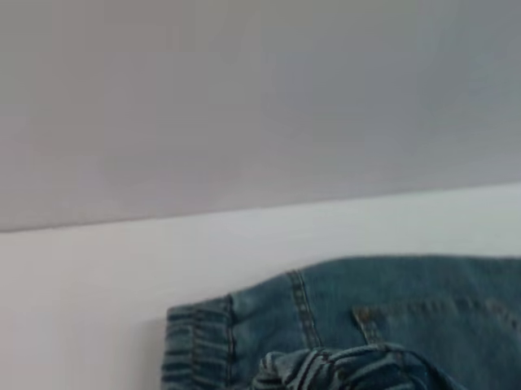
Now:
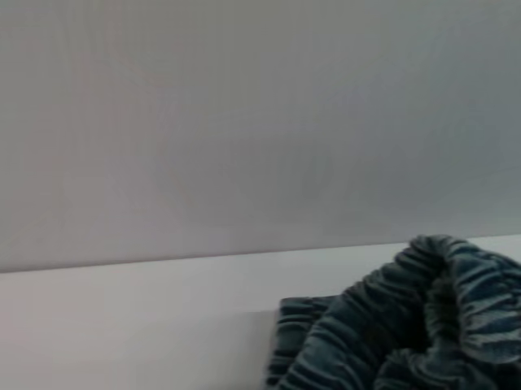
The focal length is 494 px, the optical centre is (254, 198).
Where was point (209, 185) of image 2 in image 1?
[100, 161]
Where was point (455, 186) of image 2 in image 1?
[296, 159]
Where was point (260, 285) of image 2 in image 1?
[148, 241]
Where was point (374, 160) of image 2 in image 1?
[230, 140]
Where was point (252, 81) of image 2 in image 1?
[124, 80]
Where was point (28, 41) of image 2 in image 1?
out of view
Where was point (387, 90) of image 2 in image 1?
[229, 87]
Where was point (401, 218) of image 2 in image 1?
[260, 186]
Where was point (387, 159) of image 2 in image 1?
[239, 139]
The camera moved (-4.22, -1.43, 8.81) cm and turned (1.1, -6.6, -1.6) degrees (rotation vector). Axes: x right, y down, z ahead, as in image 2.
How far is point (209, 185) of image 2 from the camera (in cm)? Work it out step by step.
Same point in image 1: (100, 161)
Lens distortion: small
Corrected for the turn = (100, 161) rotated by (-1.1, 6.6, 1.6) degrees = (162, 168)
Disparity in x = 162 − 209 = -47 px
Pixels from centre = 162 − 254 = -92 px
Depth = (focal length × move right − pixels from centre × move ahead) / disparity = (494 × (-4.22) − (-92) × 8.81) / (-47) = (-2084.68 − (-810.52)) / (-47) = -1274.16 / (-47) = 27.1 cm
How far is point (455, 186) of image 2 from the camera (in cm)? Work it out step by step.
Same point in image 1: (296, 159)
Lens distortion: small
Corrected for the turn = (296, 159) rotated by (-1.1, 6.6, 1.6) degrees = (355, 170)
Disparity in x = 355 − 455 = -100 px
Pixels from centre = 355 − 254 = 101 px
Depth = (focal length × move right − pixels from centre × move ahead) / disparity = (494 × (-4.22) − 101 × 8.81) / (-100) = (-2084.68 − 889.81) / (-100) = -2974.49 / (-100) = 29.7 cm
